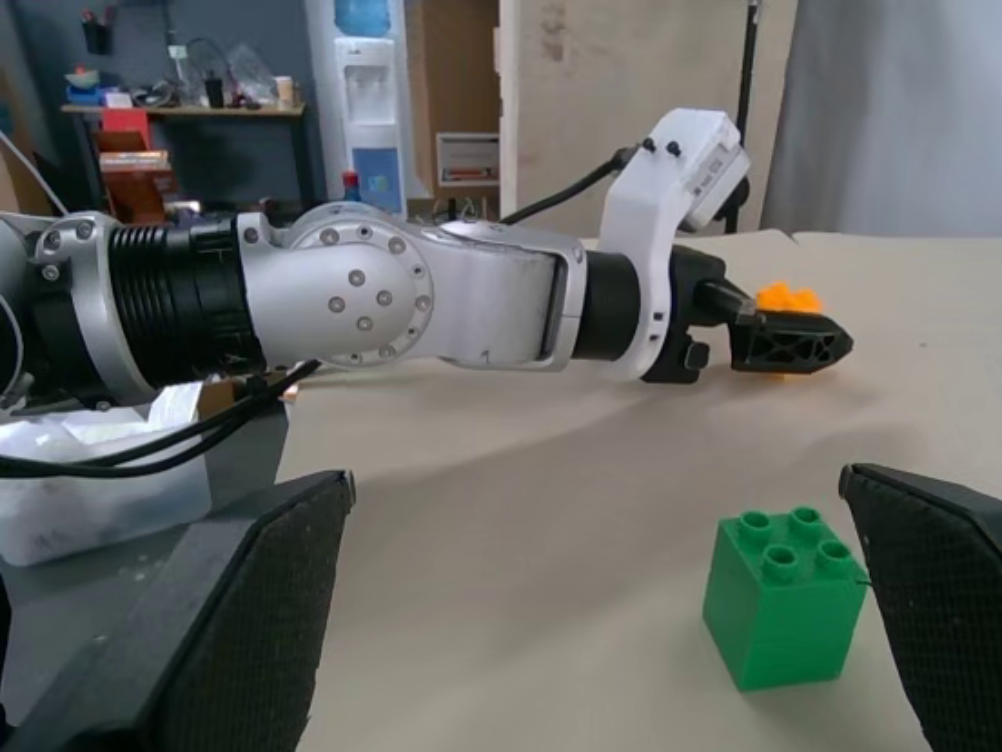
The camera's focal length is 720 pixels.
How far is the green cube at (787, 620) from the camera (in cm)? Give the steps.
Real size ~ 4.9 cm
Edges: (779, 512), (792, 684)
Size in the image = sqrt((792 - 779)**2 + (684 - 512)**2) = 172 px
Depth = focal length * real size / size in the image = 720 * 4.9 / 172 = 20.5 cm
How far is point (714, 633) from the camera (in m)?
0.221
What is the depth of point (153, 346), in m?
0.243
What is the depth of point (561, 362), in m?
0.306
